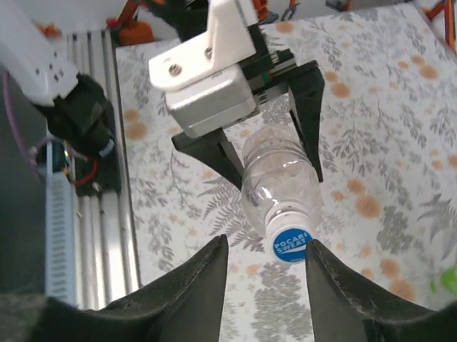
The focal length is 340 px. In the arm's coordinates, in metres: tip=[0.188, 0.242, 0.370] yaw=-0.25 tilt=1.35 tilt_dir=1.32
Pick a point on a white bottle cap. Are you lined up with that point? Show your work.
White bottle cap: at (291, 229)
Spot straight below the gripper: (258, 334)
Offset right in the picture ~ 0.016 m
Offset up in the picture ~ 0.024 m
Picture right, in the arm's axes = (cos(yaw), sin(yaw)) = (cos(-0.25), sin(-0.25)) = (0.969, -0.247)
Picture up, in the arm's axes = (-sin(yaw), cos(yaw)) = (0.247, 0.969)
Move = offset right * picture right + offset up * picture up = 0.016 * (0.969, -0.247) + 0.024 * (0.247, 0.969) = (0.021, 0.019) m
Goal = tip + move = (0.188, 0.242) + (0.021, 0.019) = (0.209, 0.261) m
Length of the move = sqrt(0.021**2 + 0.019**2) = 0.028 m
Lined up (within 0.02 m)? 0.028 >= 0.02, so no
